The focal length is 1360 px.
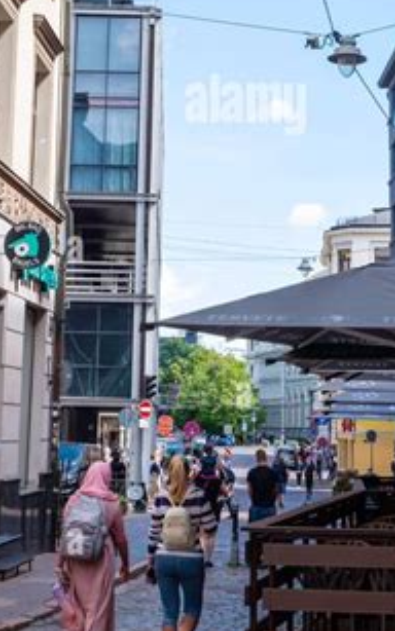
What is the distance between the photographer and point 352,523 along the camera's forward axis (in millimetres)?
14351

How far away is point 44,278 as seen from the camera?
20.3 meters

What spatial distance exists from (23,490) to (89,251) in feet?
116

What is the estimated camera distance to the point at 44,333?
70.8ft

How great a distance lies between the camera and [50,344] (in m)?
21.9

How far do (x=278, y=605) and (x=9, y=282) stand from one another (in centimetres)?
1003

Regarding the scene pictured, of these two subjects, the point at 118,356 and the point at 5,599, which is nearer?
the point at 5,599

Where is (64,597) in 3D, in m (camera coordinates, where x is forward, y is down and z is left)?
(10.45, 2.07, 0.98)

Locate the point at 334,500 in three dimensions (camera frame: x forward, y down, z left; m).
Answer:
(13.77, 1.82, -1.36)

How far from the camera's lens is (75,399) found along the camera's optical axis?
4942cm

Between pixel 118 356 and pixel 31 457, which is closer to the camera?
pixel 31 457

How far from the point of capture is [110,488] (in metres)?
10.6

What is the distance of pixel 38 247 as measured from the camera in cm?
1834

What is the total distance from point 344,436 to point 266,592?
159 ft

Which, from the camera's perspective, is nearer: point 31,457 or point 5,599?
point 5,599

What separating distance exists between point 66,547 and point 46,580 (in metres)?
7.37

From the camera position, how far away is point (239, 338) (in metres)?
11.2

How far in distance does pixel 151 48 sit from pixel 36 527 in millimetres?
32187

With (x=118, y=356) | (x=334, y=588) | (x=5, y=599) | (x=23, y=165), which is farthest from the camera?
(x=118, y=356)

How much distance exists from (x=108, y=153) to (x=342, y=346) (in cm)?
3726

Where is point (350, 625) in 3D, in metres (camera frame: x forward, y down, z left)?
(9.77, 2.15, -1.07)

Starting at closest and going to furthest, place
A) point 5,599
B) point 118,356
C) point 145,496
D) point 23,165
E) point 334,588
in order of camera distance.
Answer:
point 334,588
point 5,599
point 23,165
point 145,496
point 118,356

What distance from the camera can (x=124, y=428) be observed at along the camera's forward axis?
52.5 meters
